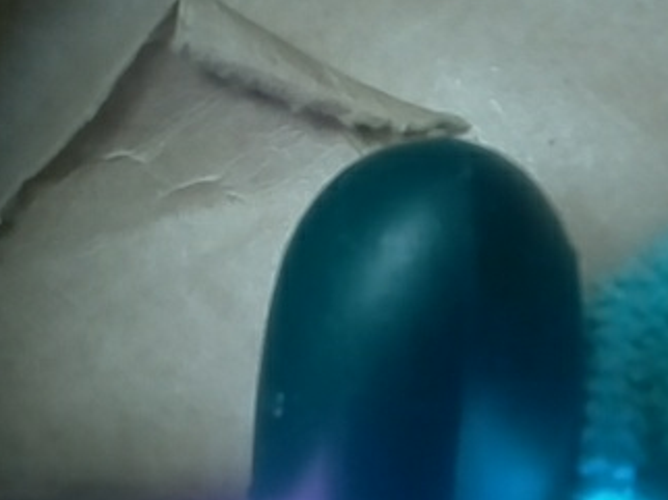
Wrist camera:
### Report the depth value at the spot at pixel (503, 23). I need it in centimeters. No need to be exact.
7 cm

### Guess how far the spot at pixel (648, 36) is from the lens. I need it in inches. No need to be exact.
3 in

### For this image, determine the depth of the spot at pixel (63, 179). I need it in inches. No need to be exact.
3 in

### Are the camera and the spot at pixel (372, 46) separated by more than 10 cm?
no

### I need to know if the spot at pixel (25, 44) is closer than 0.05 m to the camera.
no

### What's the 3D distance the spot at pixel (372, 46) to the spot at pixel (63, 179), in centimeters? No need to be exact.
4 cm

